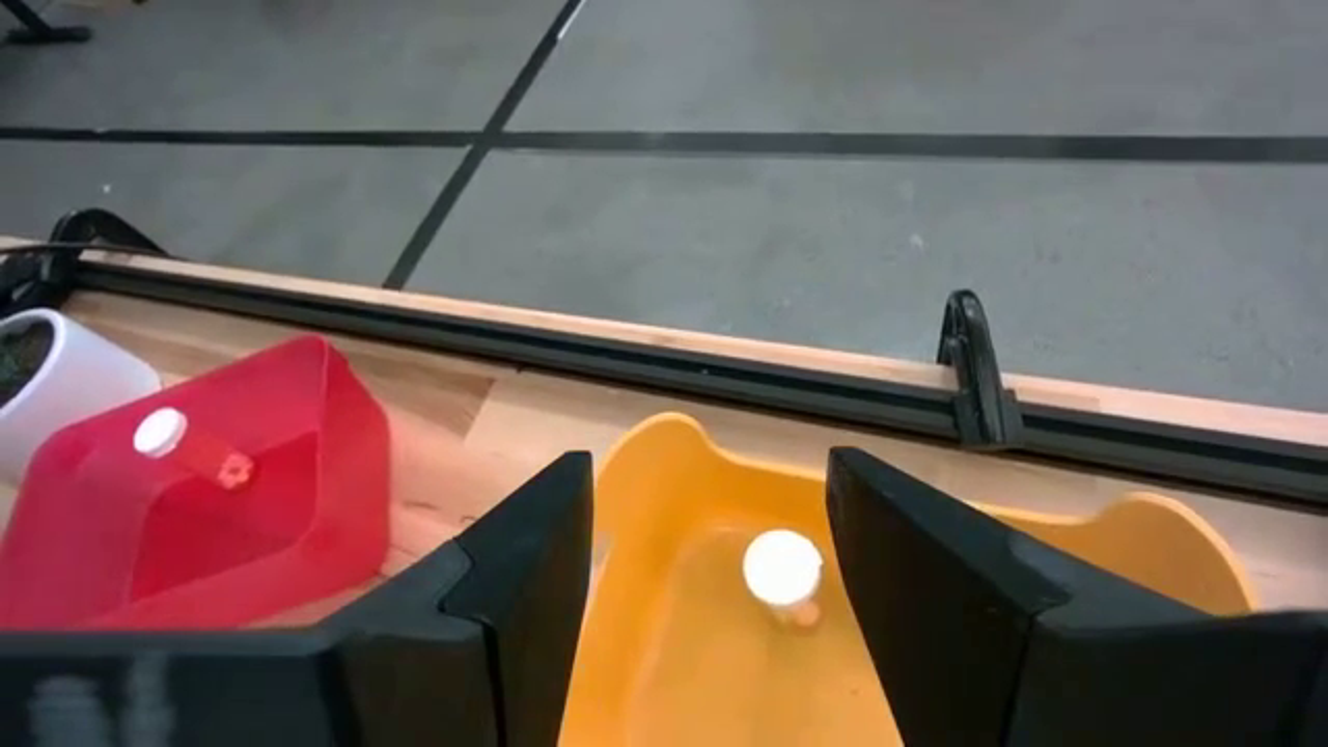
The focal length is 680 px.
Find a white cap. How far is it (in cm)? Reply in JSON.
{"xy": [781, 561], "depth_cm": 23.7}
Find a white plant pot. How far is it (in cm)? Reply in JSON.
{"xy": [94, 376], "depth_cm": 43.1}
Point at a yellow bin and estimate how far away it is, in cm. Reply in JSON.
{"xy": [698, 675], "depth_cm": 28.2}
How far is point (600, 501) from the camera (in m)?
0.26
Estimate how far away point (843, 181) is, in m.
1.51
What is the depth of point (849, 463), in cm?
9.8
